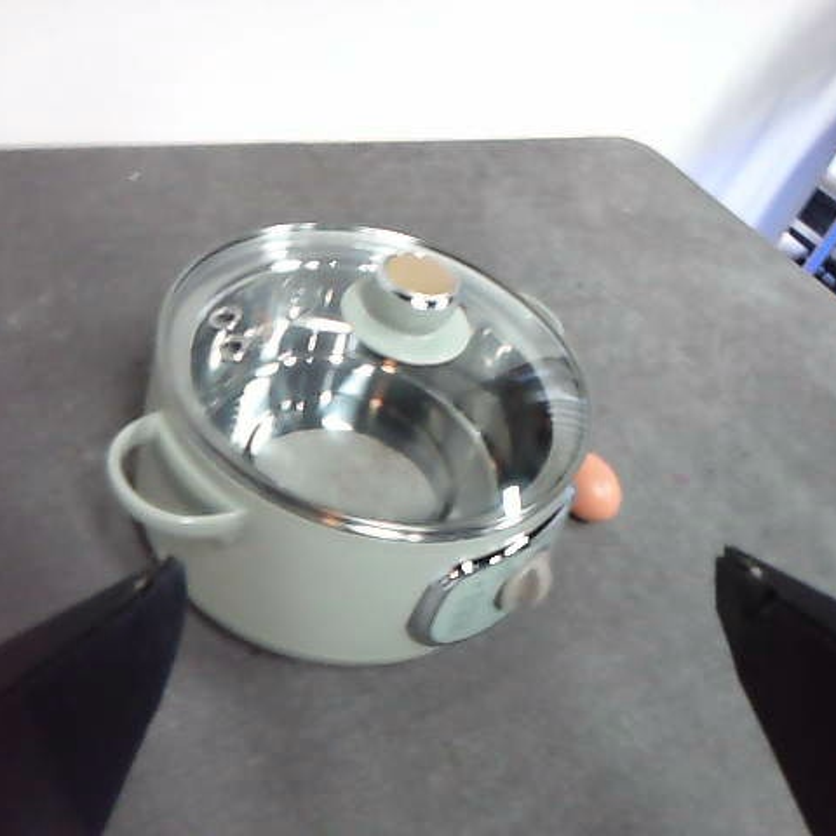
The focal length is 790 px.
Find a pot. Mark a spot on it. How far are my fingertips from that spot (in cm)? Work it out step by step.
Where the fingertips would meet: pixel (451, 578), depth ~ 13.3 cm
Pot: pixel (302, 577), depth ~ 36.8 cm
Forward = object depth - fingertip depth = 36.8 - 13.3 = 23.5 cm
Right of the fingertips ~ -6.9 cm
Down from the fingertips ~ 4.7 cm
Total distance = sqrt(forward**2 + right**2 + down**2) = sqrt(23.5**2 + (-6.9)**2 + 4.7**2) = 24.9 cm
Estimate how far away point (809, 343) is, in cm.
88.0
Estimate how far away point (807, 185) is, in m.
1.585
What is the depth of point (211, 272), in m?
0.434
